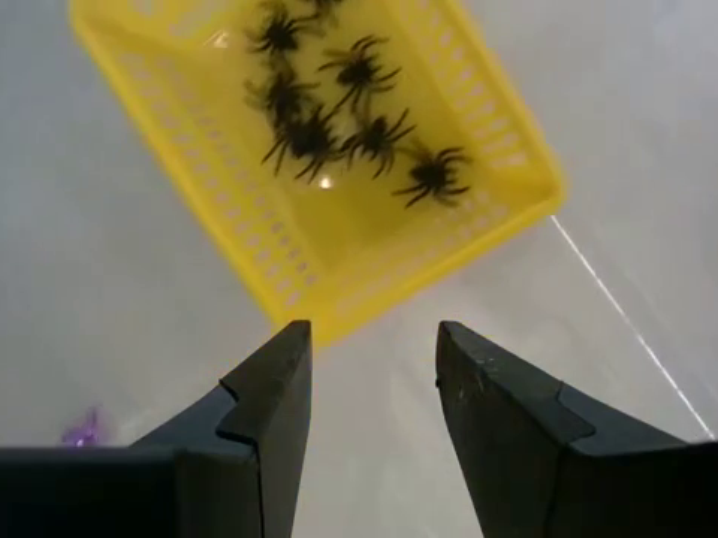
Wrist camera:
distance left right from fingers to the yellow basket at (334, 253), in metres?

0.013 to the left

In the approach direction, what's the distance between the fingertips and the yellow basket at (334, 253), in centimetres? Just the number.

11.6

